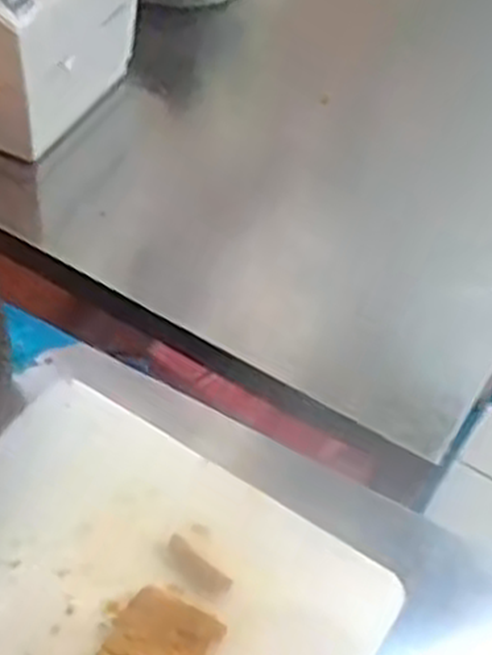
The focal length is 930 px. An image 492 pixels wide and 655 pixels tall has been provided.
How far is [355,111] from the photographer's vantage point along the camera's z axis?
1656 mm

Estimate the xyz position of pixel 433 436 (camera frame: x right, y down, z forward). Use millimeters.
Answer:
(350, 207, 1762)

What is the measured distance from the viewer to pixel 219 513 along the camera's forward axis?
2.055 ft

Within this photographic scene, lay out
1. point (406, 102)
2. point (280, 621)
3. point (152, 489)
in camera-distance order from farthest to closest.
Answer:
point (406, 102) > point (152, 489) > point (280, 621)

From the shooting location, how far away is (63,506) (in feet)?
2.051

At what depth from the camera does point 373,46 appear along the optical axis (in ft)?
5.133

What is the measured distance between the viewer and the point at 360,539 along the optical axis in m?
0.682

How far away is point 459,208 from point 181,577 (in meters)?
1.452

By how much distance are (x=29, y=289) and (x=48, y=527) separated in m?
0.255

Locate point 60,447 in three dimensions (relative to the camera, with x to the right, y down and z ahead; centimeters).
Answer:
(-13.2, 8.5, 65.0)

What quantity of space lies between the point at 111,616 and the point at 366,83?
4.012 ft

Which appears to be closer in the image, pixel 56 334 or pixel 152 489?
pixel 152 489

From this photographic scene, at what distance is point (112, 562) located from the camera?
1.994ft

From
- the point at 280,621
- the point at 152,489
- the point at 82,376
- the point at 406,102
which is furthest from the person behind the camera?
the point at 406,102

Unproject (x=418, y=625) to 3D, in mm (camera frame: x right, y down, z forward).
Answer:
(129, 222, 683)

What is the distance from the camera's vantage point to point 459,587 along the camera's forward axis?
0.675 m

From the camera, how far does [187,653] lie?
1.803 feet

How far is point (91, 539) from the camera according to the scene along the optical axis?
0.616m

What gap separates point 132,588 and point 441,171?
1.392m

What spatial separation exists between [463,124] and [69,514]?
1.310m

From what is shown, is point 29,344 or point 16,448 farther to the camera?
point 29,344

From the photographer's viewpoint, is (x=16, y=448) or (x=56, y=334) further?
(x=56, y=334)

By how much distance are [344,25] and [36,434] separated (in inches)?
40.52
